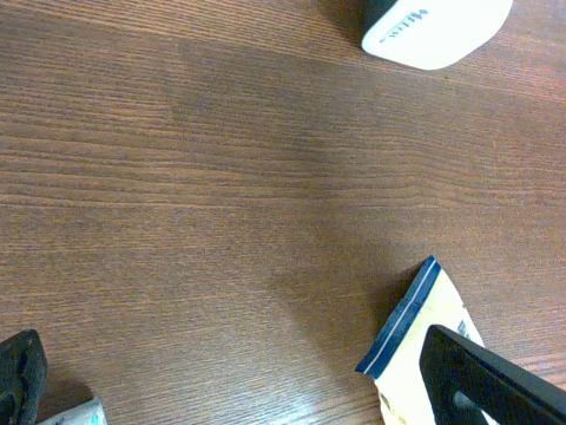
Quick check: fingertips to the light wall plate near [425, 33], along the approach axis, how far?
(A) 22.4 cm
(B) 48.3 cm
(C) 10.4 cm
A
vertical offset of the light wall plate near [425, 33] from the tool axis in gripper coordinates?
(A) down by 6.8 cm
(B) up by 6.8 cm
B
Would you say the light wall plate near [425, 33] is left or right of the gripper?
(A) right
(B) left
A
